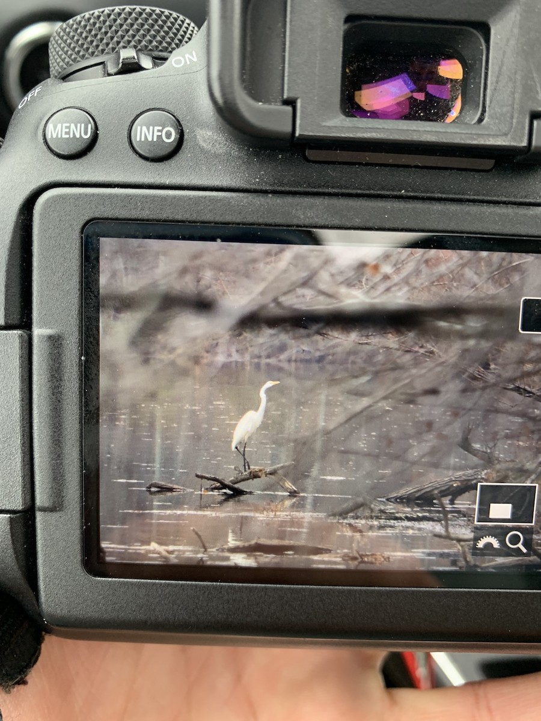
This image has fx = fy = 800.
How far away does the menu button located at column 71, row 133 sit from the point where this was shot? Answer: 0.106 m
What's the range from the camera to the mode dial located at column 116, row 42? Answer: 0.113 m
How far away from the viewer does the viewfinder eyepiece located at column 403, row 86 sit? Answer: 0.102 m
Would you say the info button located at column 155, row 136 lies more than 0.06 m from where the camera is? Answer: Yes
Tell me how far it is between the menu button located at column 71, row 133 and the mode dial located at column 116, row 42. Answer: 0.017 m
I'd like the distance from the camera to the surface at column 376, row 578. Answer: 0.113 m
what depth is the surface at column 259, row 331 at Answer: 0.108 m
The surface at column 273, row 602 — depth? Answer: 0.113 m
